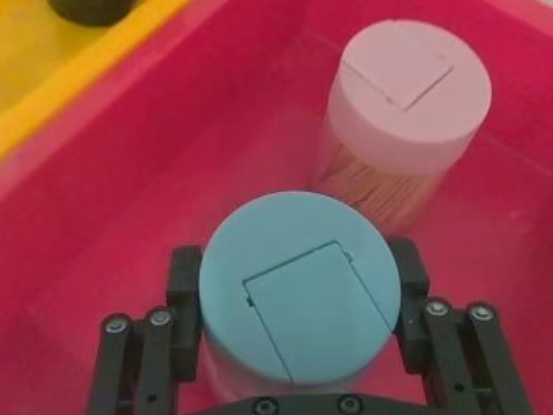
[request] Find the distance between the spot at [49, 329] and the camera. Answer in a sentence.
[reply] The distance between the lens and the spot at [49, 329] is 0.230 meters.
[request] The blue-lidded jar @ [299, 299] closer than 0.1 meters to the lens?
[reply] no
[request] How far is it from the blue-lidded jar @ [299, 299] over to the spot at [18, 238]? Answer in a sentence.
[reply] The real-world distance between the blue-lidded jar @ [299, 299] and the spot at [18, 238] is approximately 0.099 meters.
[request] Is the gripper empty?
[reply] No, it has a blue-lidded container between its jaws.
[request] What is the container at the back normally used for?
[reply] It is normally used for holding and dispensing toothpicks.
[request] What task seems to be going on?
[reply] Gripping a blue-lidded container in a bin.
